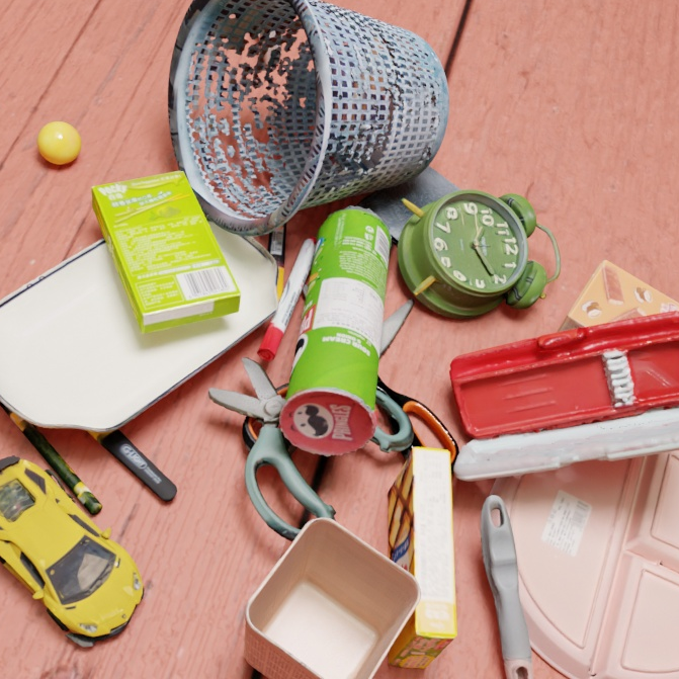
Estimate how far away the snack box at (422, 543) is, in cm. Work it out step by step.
Edges: (423, 447), (421, 668)
Actual span across the view ≈ 16.4 cm
Span in the image = √((423 - 421)² + (668 - 447)²) = 221 px
Focal length ≈ 930 px
Distance = focal length × actual span / span in the image = 930 × 16.4 / 221 = 69.0 cm
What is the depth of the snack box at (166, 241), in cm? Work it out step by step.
Edges: (139, 177), (194, 322)
Actual span across the view ≈ 13.3 cm
Span in the image = √((194 - 139)² + (322 - 177)²) = 155 px
Distance = focal length × actual span / span in the image = 930 × 13.3 / 155 = 79.8 cm
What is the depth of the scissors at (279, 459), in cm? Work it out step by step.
Edges: (256, 510), (384, 391)
Actual span across the view ≈ 13.7 cm
Span in the image = √((384 - 256)² + (510 - 391)²) = 175 px
Distance = focal length × actual span / span in the image = 930 × 13.7 / 175 = 72.8 cm
